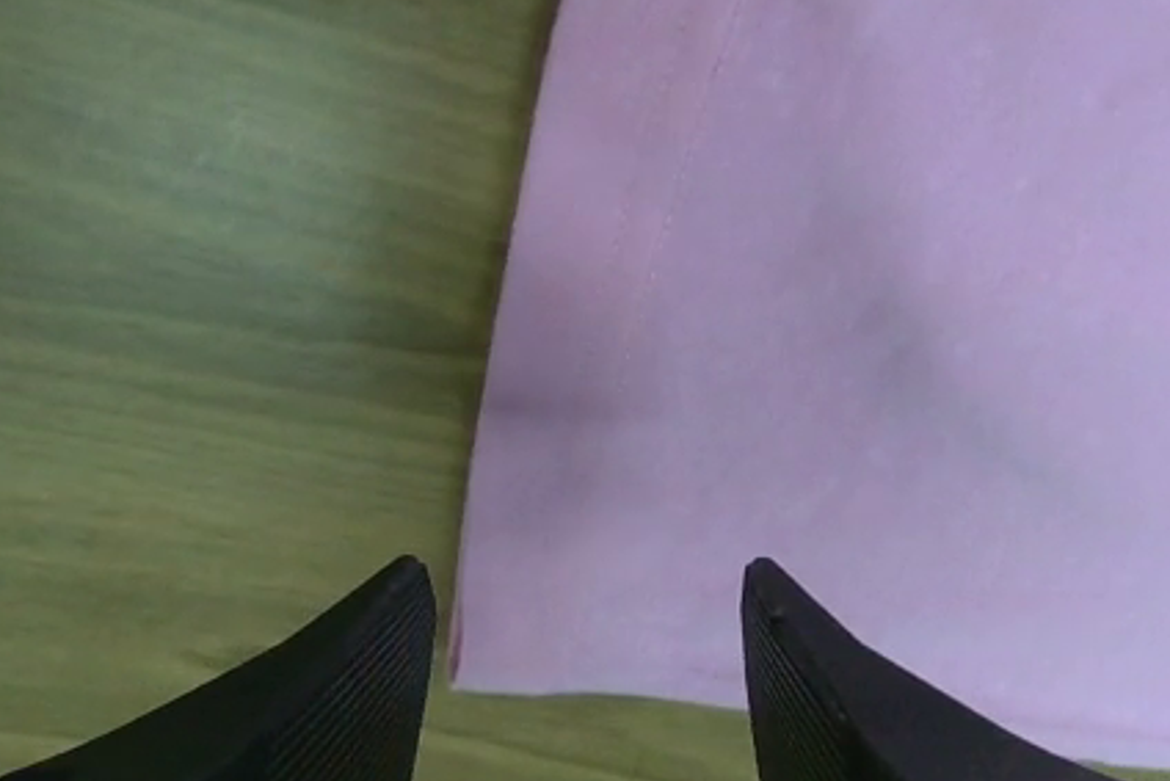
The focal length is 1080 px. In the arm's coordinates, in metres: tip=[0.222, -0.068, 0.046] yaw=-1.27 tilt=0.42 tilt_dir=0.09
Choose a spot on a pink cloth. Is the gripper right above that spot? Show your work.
Pink cloth: at (1008, 258)
Spot straight below the gripper: (567, 461)
Error right in the image ≈ 0.070 m
Error up in the image ≈ 0.034 m
Image right, in the arm's axes = (cos(yaw), sin(yaw)) = (cos(-1.27), sin(-1.27)) = (0.296, -0.955)
Image up, in the arm's axes = (-sin(yaw), cos(yaw)) = (0.955, 0.296)
Move = error right · image right + error up · image up = 0.070 · (0.296, -0.955) + 0.034 · (0.955, 0.296) = (0.053, -0.057) m
New position = tip + move = (0.222, -0.068) + (0.053, -0.057) = (0.275, -0.125) m
Length of the move = √(0.053² + (-0.057)²) = 0.078 m
Lined up (within 0.02 m)? 0.078 ≥ 0.02, so no
